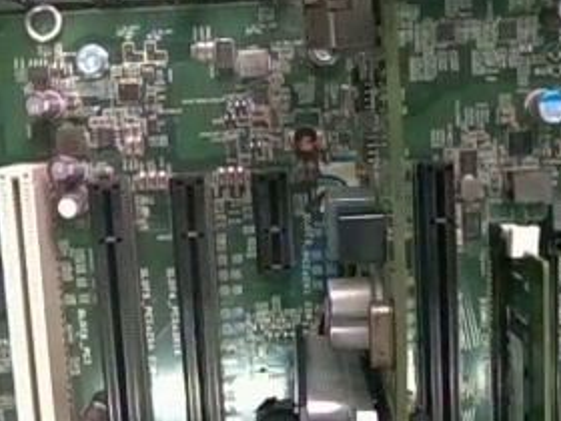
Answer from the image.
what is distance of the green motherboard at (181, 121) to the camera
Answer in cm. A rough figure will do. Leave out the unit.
20
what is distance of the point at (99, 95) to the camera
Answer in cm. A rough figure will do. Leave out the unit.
20
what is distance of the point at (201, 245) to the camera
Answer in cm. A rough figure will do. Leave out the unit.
20
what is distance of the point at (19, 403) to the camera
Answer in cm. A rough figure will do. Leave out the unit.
20
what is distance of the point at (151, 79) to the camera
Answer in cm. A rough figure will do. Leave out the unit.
20
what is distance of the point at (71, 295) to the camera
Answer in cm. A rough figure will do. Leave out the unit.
21
